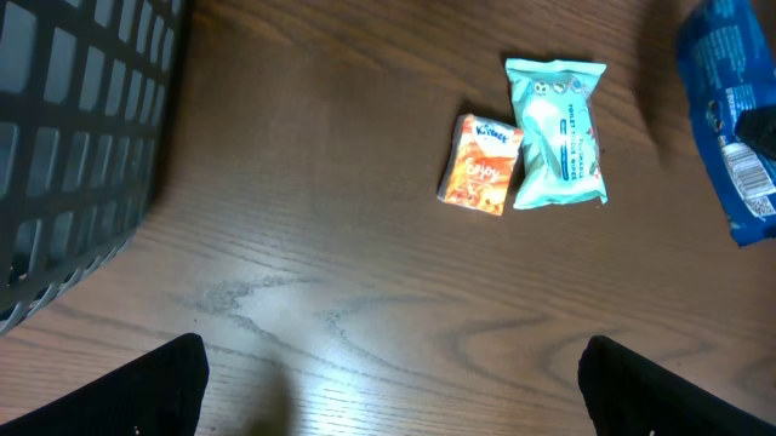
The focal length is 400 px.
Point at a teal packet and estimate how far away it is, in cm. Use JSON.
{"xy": [553, 85], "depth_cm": 31.0}
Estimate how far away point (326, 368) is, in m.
0.346
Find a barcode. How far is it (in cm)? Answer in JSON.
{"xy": [753, 181], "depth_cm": 26.2}
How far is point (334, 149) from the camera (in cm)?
32.3
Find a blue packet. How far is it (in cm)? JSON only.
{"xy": [723, 53], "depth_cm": 26.7}
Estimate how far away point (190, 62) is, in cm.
29.8
